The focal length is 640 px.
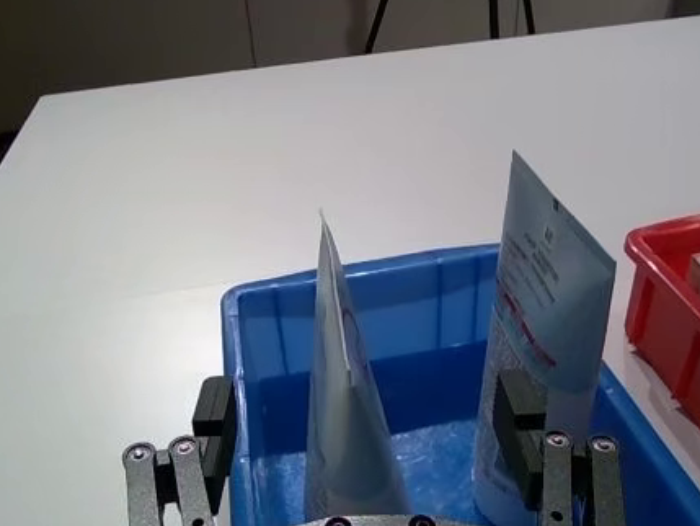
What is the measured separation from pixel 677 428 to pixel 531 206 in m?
0.18

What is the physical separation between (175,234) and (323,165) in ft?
0.49

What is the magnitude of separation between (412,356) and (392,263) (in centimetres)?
5.2

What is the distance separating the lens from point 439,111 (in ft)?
2.10

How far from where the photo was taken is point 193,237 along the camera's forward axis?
19.74 inches

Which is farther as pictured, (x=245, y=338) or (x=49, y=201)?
(x=49, y=201)

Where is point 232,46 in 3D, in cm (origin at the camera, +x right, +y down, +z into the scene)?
(-28.8, -53.1, 154.4)

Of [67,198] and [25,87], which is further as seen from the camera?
[25,87]

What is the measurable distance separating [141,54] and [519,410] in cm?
153.6

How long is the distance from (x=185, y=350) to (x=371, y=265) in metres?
0.14

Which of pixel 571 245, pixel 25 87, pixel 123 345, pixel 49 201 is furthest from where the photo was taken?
pixel 25 87

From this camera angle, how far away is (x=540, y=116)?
625mm

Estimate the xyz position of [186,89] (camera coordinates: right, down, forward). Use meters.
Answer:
(-0.186, -0.199, 0.721)

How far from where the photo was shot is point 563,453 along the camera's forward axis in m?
0.16

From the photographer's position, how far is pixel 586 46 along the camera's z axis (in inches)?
29.40

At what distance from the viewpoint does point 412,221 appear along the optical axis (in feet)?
1.65

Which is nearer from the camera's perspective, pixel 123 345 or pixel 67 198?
pixel 123 345

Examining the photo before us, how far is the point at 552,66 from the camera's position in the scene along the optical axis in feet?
2.33

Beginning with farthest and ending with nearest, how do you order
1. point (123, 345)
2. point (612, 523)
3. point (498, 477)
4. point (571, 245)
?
1. point (123, 345)
2. point (498, 477)
3. point (571, 245)
4. point (612, 523)

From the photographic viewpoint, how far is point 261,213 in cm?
52.4

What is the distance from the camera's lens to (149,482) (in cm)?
15.3

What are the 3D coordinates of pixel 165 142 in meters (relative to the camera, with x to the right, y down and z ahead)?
(-0.182, -0.118, 0.625)

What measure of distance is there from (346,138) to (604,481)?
494mm
